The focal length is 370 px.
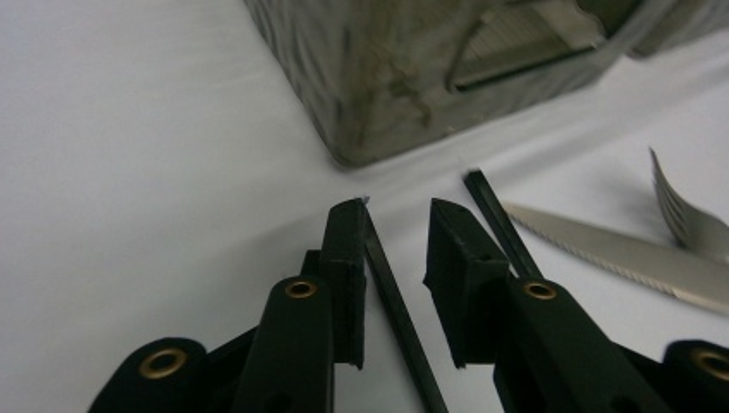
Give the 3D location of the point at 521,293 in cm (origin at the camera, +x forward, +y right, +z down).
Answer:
(6.9, 2.9, 1.6)

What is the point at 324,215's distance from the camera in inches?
5.46

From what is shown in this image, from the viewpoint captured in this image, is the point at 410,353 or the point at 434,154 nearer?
the point at 410,353

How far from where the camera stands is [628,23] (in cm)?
14.8

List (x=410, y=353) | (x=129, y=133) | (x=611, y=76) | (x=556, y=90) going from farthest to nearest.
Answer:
(x=611, y=76), (x=556, y=90), (x=129, y=133), (x=410, y=353)

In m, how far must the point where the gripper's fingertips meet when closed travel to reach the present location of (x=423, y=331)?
0.04

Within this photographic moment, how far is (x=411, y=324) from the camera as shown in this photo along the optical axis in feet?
0.41

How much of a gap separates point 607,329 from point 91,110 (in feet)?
0.70

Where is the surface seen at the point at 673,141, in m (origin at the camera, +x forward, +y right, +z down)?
(0.180, 0.150, -0.032)

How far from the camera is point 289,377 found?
0.164 ft

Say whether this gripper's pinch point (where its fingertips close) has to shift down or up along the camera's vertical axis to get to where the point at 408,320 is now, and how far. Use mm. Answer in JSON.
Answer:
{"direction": "down", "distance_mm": 31}

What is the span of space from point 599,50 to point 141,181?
191mm

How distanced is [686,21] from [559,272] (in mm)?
151

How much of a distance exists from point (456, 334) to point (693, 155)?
178 millimetres

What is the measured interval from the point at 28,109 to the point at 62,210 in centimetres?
5.0

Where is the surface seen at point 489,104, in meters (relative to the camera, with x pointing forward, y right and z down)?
(0.152, 0.051, -0.042)

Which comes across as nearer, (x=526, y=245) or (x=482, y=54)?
(x=526, y=245)

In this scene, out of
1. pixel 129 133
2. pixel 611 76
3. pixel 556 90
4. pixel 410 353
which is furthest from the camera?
pixel 611 76

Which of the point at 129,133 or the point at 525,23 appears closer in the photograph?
the point at 129,133

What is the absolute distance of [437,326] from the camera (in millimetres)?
126

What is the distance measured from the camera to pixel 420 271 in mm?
134

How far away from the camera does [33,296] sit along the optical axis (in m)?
0.12

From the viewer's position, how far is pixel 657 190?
158 millimetres

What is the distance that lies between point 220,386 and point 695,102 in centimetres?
25.4

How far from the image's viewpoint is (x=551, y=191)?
158mm

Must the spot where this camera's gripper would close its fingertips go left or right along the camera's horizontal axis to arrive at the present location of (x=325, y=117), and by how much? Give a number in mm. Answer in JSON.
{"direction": "left", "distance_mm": 24}

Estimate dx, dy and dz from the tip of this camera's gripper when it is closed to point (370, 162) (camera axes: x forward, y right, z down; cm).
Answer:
(3.4, -0.7, -2.5)
